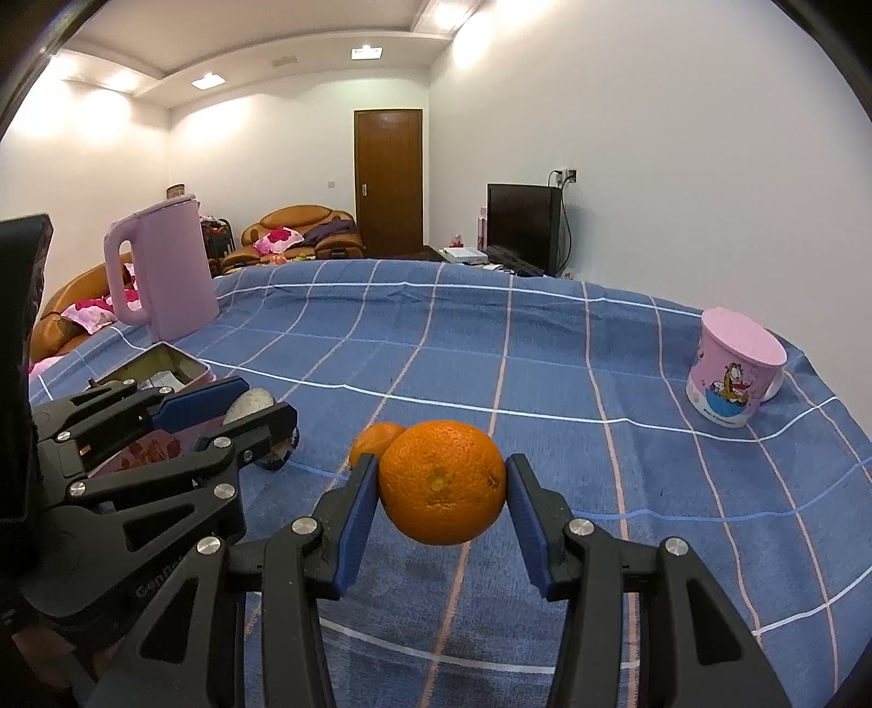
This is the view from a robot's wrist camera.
1. Which side of the frame, right or left, is free of the pink cartoon cup at (725,350)?
left
2. Which way should the wrist camera pan, right or left, to bring the pink cartoon cup at (725,350) to the middle of the image?
right
3. If two balls were rolled at equal speed straight from the camera, one to the pink cartoon cup at (725,350) and one to the orange at (440,472), which object would be hit first, the orange at (440,472) or the pink cartoon cup at (725,350)?
the orange
